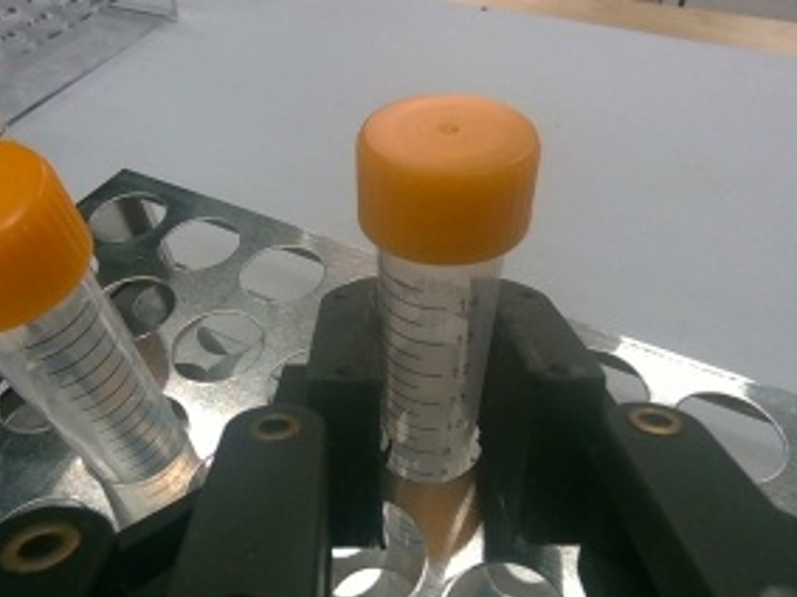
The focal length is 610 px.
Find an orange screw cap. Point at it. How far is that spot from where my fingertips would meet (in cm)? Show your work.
Where the fingertips would meet: pixel (433, 373), depth ~ 11.2 cm
Orange screw cap: pixel (446, 147), depth ~ 6.0 cm
Forward = object depth - fingertip depth = 6.0 - 11.2 = -5.2 cm
Right of the fingertips ~ -0.3 cm
Down from the fingertips ~ -2.5 cm
Total distance = sqrt(forward**2 + right**2 + down**2) = sqrt((-5.2)**2 + (-0.3)**2 + (-2.5)**2) = 5.8 cm
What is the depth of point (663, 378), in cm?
11.4
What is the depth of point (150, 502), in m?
0.097
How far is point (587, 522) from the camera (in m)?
0.079
